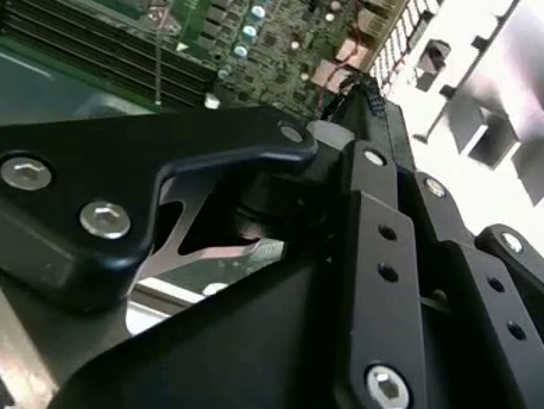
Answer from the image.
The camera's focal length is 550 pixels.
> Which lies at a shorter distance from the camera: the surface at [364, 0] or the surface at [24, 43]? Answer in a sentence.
Of the surface at [364, 0] and the surface at [24, 43], the camera is closer to the surface at [364, 0].
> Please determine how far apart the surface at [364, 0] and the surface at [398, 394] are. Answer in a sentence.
Taking depth into account, the surface at [364, 0] and the surface at [398, 394] are 28.8 cm apart.
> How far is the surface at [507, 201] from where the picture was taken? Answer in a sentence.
The surface at [507, 201] has a depth from the camera of 42.1 cm.
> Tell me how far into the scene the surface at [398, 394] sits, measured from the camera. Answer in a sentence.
From the lens, the surface at [398, 394] is about 6.7 cm away.
